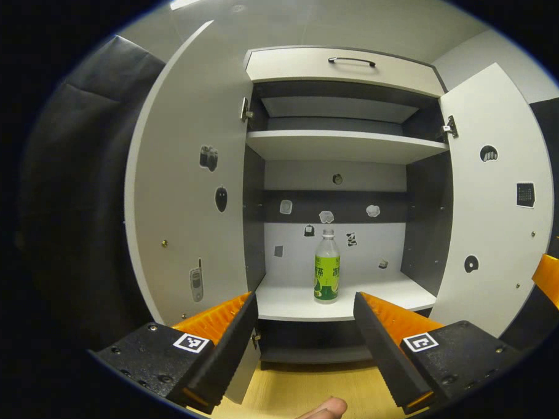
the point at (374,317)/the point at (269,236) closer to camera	point at (374,317)
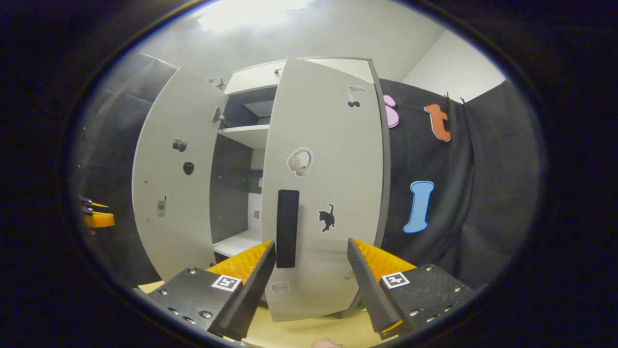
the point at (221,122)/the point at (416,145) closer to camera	point at (221,122)
